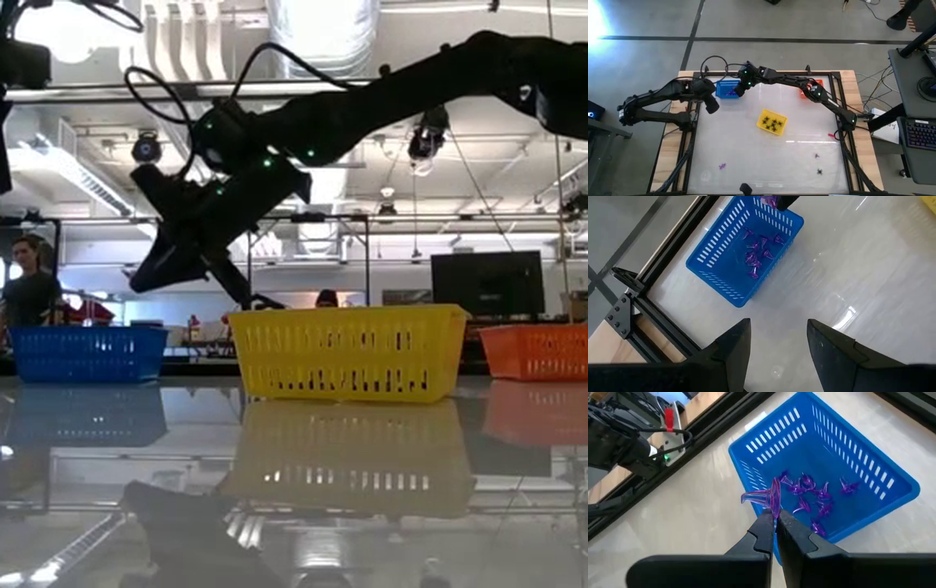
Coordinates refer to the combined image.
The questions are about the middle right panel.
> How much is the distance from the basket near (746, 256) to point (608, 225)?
181.0 cm
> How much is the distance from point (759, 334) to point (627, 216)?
175.7 cm
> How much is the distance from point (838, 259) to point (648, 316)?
33.8 cm
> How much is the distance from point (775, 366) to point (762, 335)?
5.2 cm
